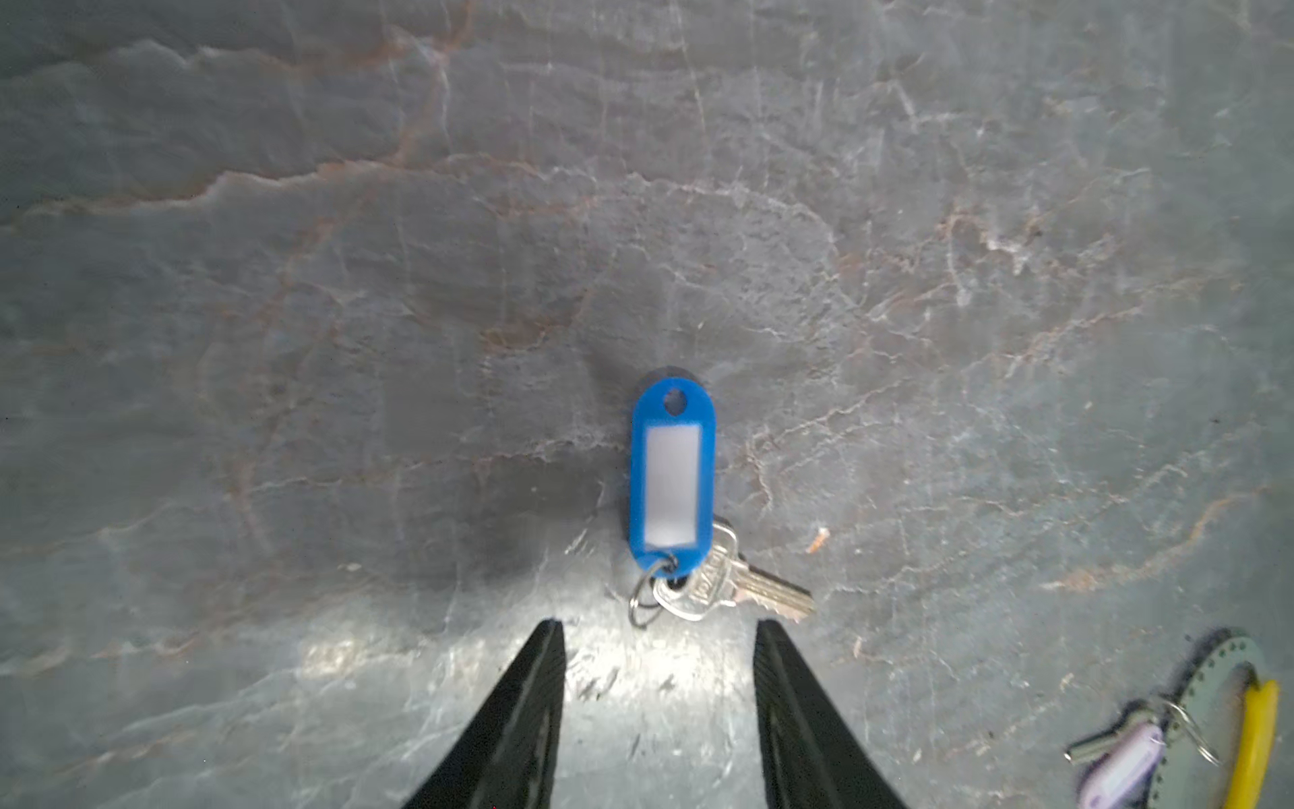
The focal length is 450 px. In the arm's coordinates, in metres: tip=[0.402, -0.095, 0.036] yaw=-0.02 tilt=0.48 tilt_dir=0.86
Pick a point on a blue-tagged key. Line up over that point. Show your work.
Blue-tagged key: at (671, 456)
Spot straight below the gripper: (620, 589)
Offset right in the image ≈ 0.012 m
Offset up in the image ≈ 0.033 m
Image right, in the arm's axes = (cos(yaw), sin(yaw)) = (cos(-0.02), sin(-0.02)) = (1.000, -0.020)
Image up, in the arm's axes = (-sin(yaw), cos(yaw)) = (0.020, 1.000)
Move = offset right × image right + offset up × image up = 0.012 × (1.000, -0.020) + 0.033 × (0.020, 1.000) = (0.013, 0.033) m
Target = tip + move = (0.402, -0.095) + (0.013, 0.033) = (0.415, -0.062) m
Distance to move = √(0.013² + 0.033²) = 0.035 m
Lined up to begin with (within 0.02 m)? 0.035 ≥ 0.02, so no
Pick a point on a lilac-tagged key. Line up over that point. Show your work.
Lilac-tagged key: at (1116, 776)
Spot straight below the gripper: (620, 589)
Offset right in the image ≈ 0.220 m
Offset up in the image ≈ -0.116 m
Image right, in the arm's axes = (cos(yaw), sin(yaw)) = (cos(-0.02), sin(-0.02)) = (1.000, -0.020)
Image up, in the arm's axes = (-sin(yaw), cos(yaw)) = (0.020, 1.000)
Move = offset right × image right + offset up × image up = 0.220 × (1.000, -0.020) + (-0.116) × (0.020, 1.000) = (0.218, -0.120) m
Target = tip + move = (0.402, -0.095) + (0.218, -0.120) = (0.620, -0.215) m
Distance to move = √(0.218² + (-0.120)²) = 0.249 m
Lined up to begin with (within 0.02 m)? 0.249 ≥ 0.02, so no
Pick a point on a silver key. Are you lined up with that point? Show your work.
Silver key: at (725, 582)
Spot straight below the gripper: (620, 589)
Offset right in the image ≈ 0.029 m
Offset up in the image ≈ -0.001 m
Image right, in the arm's axes = (cos(yaw), sin(yaw)) = (cos(-0.02), sin(-0.02)) = (1.000, -0.020)
Image up, in the arm's axes = (-sin(yaw), cos(yaw)) = (0.020, 1.000)
Move = offset right × image right + offset up × image up = 0.029 × (1.000, -0.020) + (-0.001) × (0.020, 1.000) = (0.029, -0.002) m
Target = tip + move = (0.402, -0.095) + (0.029, -0.002) = (0.431, -0.097) m
Distance to move = √(0.029² + (-0.002)²) = 0.029 m
Lined up (within 0.02 m)? 0.029 ≥ 0.02, so no
